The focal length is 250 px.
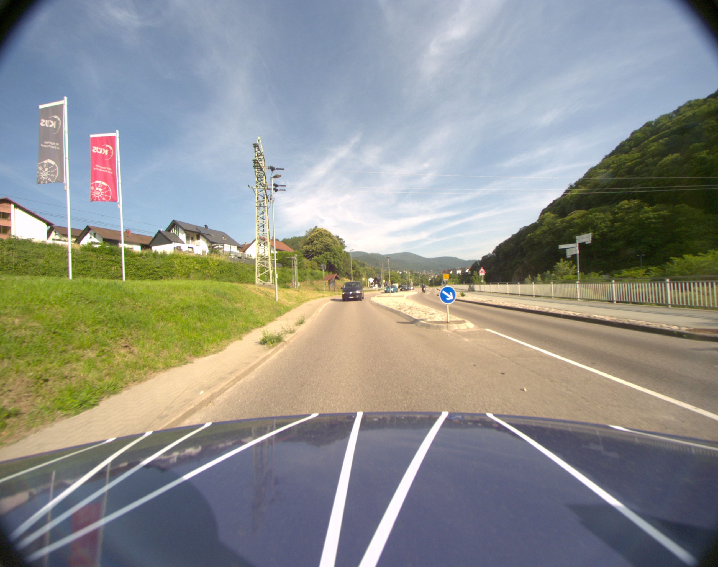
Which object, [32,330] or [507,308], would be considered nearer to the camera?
[32,330]

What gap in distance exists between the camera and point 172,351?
543cm

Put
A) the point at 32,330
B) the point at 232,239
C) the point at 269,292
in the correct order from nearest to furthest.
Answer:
the point at 32,330 < the point at 269,292 < the point at 232,239

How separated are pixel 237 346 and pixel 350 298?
16896mm

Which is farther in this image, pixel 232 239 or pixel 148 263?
pixel 232 239

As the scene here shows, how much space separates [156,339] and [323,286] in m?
58.0

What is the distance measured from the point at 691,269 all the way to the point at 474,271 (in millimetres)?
35646

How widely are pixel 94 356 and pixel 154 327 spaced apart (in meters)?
1.84

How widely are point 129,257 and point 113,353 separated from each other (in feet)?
117

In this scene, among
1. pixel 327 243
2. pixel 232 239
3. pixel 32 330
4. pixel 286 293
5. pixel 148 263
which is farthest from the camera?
pixel 327 243

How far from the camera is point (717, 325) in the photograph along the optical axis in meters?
6.72

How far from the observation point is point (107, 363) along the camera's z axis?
424 cm

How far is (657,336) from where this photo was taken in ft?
21.4

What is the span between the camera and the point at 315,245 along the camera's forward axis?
7943cm

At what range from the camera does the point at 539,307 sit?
13.2 metres

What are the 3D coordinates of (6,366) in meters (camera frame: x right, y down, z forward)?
(-4.70, 1.06, 3.35)

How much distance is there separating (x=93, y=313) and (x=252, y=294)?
975cm

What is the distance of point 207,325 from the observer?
24.4 feet

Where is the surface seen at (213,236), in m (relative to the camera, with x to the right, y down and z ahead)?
(-33.59, -11.40, 57.77)

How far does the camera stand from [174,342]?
5.72 m

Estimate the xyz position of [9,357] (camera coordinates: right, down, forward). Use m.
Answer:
(-4.82, 0.98, 3.47)

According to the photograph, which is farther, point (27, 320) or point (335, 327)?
point (335, 327)

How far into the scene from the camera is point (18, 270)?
2002 cm
